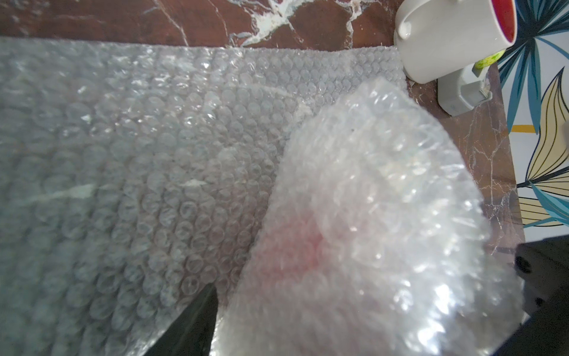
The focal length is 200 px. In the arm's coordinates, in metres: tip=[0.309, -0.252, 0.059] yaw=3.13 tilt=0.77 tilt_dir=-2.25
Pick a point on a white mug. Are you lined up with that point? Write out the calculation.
White mug: pixel (447, 33)
Spot straight below the gripper: (251, 265)
Error right in the image: about 0.177 m
Error up in the image: about 0.188 m
Image right, in the arm's axes = (cos(yaw), sin(yaw)) = (cos(3.13), sin(3.13)) = (-1.000, 0.012)
Image up, in the arm's axes = (-sin(yaw), cos(yaw)) = (-0.012, -1.000)
Move = error right * image right + error up * image up = 0.177 * (-1.000, 0.012) + 0.188 * (-0.012, -1.000) = (-0.179, -0.186) m
Goal = tip + move = (0.309, -0.252) + (-0.179, -0.186) = (0.130, -0.438) m
Distance to move = sqrt((-0.179)^2 + (-0.186)^2) = 0.258 m
Lined up (within 0.02 m)? 0.258 >= 0.02, so no
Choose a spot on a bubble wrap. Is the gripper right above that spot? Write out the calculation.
Bubble wrap: pixel (143, 135)
Spot straight below the gripper: (251, 265)
Error right in the image: about -0.062 m
Error up in the image: about 0.072 m
Image right, in the arm's axes = (cos(yaw), sin(yaw)) = (cos(3.13), sin(3.13)) = (-1.000, 0.012)
Image up, in the arm's axes = (-sin(yaw), cos(yaw)) = (-0.012, -1.000)
Move = error right * image right + error up * image up = -0.062 * (-1.000, 0.012) + 0.072 * (-0.012, -1.000) = (0.061, -0.073) m
Goal = tip + move = (0.309, -0.252) + (0.061, -0.073) = (0.370, -0.325) m
Distance to move = sqrt(0.061^2 + (-0.073)^2) = 0.095 m
Lined up (within 0.02 m)? 0.095 >= 0.02, so no
